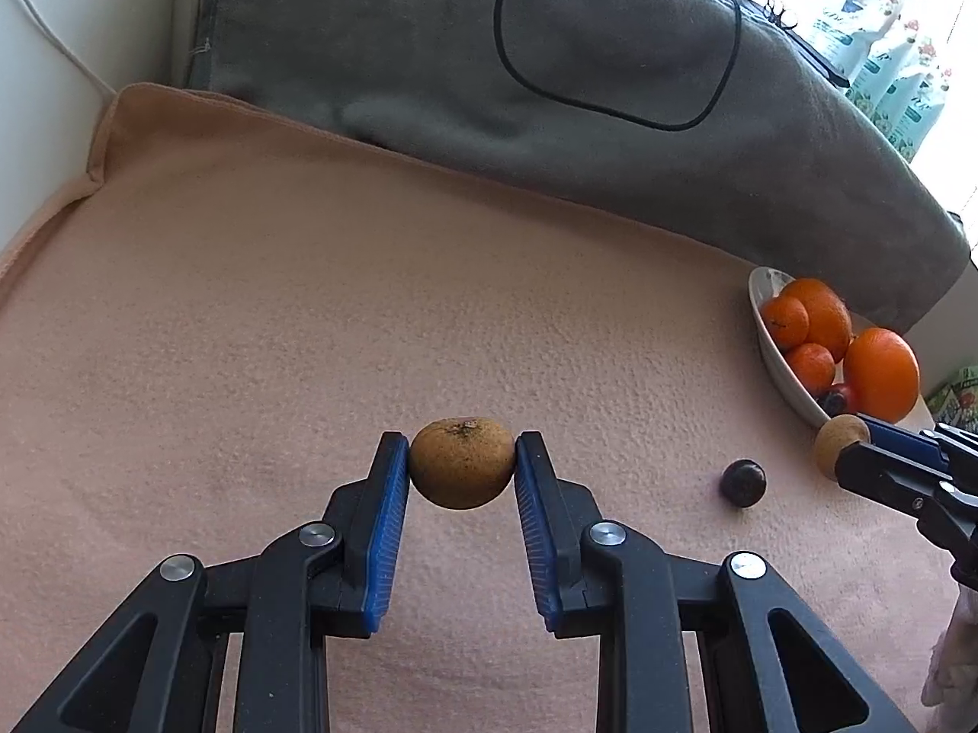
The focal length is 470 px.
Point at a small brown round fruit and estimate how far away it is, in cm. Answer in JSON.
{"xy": [462, 463], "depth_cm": 10.9}
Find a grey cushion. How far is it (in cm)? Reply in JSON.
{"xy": [517, 46], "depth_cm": 23.6}
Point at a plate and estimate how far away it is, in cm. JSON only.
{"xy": [777, 364], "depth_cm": 25.3}
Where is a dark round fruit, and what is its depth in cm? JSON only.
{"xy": [744, 482], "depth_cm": 19.0}
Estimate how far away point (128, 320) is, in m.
0.16
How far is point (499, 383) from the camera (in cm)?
20.5
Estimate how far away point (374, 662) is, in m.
0.11
